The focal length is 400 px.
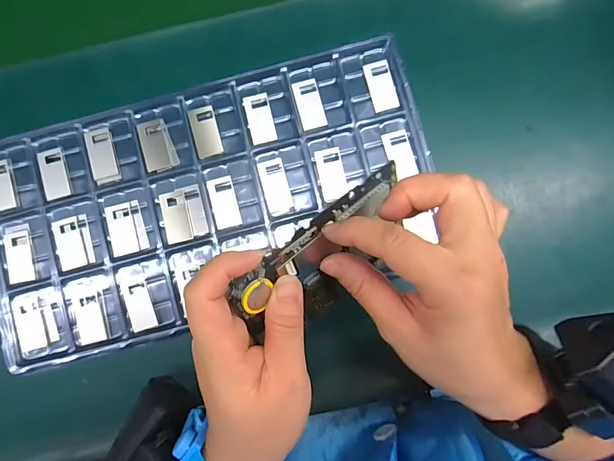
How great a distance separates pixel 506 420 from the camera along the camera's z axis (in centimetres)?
21.7

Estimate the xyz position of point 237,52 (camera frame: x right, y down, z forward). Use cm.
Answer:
(-6.6, -16.8, 37.4)

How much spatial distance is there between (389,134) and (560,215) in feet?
0.532

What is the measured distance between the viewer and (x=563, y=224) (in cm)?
35.5

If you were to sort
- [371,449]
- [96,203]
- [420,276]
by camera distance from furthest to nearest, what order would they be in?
[96,203], [371,449], [420,276]

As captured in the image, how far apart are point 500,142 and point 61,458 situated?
465mm

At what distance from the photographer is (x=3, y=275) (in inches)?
12.95

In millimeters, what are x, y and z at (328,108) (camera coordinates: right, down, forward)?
(18, -107, 353)

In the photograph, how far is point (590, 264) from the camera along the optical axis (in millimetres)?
357

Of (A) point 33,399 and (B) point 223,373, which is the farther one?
(A) point 33,399

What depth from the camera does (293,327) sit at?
213 mm

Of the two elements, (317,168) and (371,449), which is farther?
(317,168)

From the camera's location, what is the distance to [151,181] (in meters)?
0.340

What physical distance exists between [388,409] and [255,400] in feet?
0.657

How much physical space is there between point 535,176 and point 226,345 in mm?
306

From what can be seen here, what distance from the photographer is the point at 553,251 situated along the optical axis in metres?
0.359

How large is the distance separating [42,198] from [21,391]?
174 mm

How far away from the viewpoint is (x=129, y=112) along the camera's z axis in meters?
0.342

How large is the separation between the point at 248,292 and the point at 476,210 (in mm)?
120

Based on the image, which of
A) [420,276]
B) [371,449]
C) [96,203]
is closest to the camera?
[420,276]

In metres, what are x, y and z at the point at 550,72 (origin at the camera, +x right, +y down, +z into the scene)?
(0.212, -0.138, 0.360)

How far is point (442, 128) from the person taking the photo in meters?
0.372

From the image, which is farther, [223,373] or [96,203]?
[96,203]
